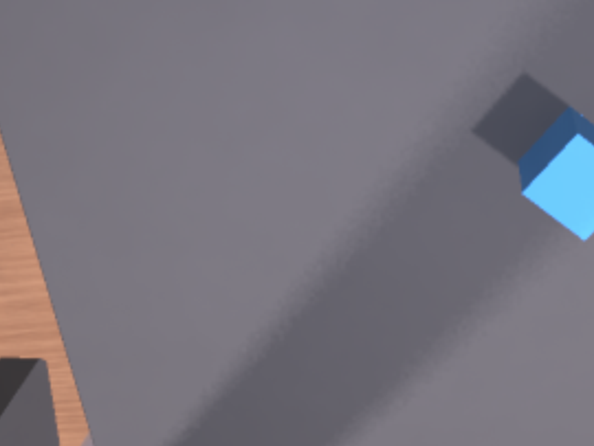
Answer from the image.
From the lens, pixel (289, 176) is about 441 millimeters away.
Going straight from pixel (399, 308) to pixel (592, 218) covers 114 millimeters.
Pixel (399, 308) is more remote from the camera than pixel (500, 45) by 67 millimeters.
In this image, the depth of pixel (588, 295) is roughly 442 millimeters.
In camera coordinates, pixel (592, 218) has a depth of 387 millimeters.
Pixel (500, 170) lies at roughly 421 millimeters from the camera.
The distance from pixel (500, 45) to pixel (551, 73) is 26 millimeters.
